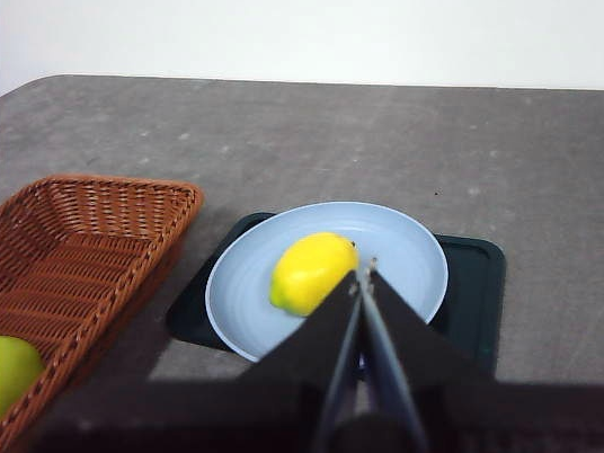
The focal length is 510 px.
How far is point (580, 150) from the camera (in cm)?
59.1
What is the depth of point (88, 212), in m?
0.509
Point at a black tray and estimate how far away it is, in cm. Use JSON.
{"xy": [469, 316], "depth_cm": 40.1}
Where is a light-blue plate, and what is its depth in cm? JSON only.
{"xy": [243, 317], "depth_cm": 40.8}
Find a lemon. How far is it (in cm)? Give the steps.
Pixel: (316, 263)
Edges: (274, 304), (343, 236)
Size in pixels = √((343 − 274)² + (304 − 236)²) = 97 px
Actual size ≈ 7.5 cm
Depth = focal length × actual size ÷ size in pixels = 510 × 7.5 ÷ 97 = 39.4 cm
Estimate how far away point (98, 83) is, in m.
0.881
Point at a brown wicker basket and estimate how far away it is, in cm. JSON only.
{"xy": [86, 246], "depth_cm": 49.7}
